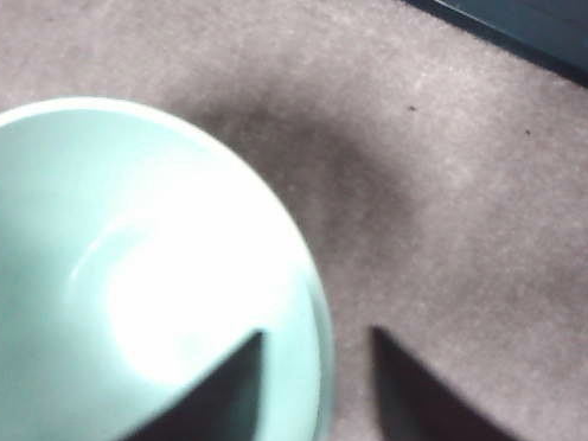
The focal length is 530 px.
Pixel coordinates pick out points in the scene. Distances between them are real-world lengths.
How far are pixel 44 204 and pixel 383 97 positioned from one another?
4.16 inches

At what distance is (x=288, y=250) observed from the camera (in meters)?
0.12

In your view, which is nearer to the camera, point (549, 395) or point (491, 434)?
point (491, 434)

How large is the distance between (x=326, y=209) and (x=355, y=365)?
0.05 metres

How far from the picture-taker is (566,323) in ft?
0.49

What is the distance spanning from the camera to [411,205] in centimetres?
16.1

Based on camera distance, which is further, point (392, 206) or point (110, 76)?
point (110, 76)

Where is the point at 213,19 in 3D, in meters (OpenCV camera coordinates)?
(-0.027, -0.067, 0.179)

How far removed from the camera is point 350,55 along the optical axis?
0.17 m

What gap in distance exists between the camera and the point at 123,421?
170mm

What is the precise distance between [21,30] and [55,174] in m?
0.08

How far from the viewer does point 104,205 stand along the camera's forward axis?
16.5 cm

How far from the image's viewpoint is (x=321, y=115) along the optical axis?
0.17 metres

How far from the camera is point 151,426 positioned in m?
0.08

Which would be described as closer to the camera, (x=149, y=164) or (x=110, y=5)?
(x=149, y=164)

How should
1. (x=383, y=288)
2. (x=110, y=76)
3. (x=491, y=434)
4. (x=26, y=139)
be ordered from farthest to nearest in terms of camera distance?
(x=110, y=76), (x=383, y=288), (x=26, y=139), (x=491, y=434)

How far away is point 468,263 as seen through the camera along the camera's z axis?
0.16m

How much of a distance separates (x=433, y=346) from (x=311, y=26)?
0.11 metres

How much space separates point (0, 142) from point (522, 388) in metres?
0.15

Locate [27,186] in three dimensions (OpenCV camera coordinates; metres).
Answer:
(-0.074, -0.009, 0.153)

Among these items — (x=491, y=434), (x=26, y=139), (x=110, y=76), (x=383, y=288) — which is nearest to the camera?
(x=491, y=434)

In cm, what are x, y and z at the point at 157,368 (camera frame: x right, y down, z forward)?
(-4.3, 4.7, 17.3)

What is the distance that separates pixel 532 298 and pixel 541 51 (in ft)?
0.23
